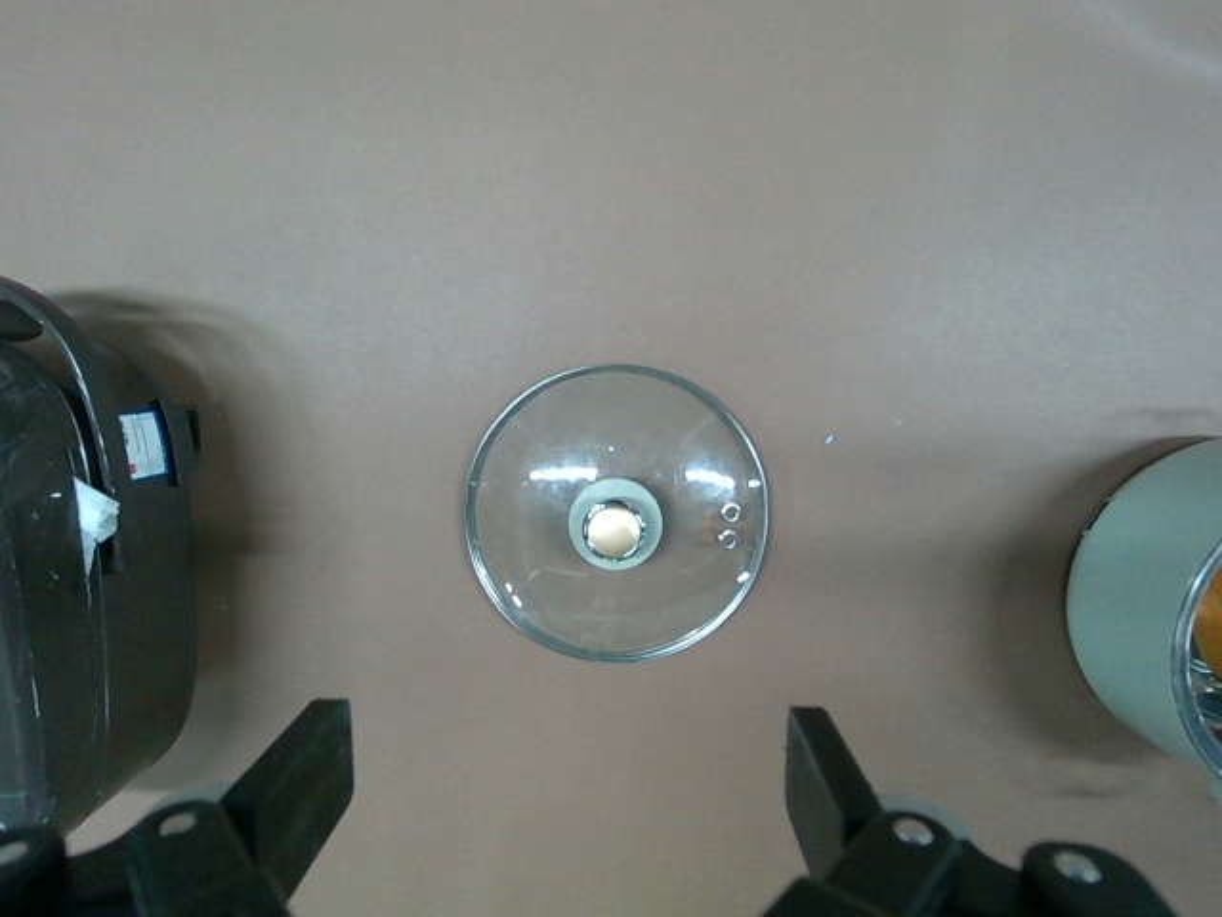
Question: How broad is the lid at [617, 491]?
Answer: I'd say 23.9 centimeters.

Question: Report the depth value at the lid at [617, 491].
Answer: Depth: 54.6 centimeters.

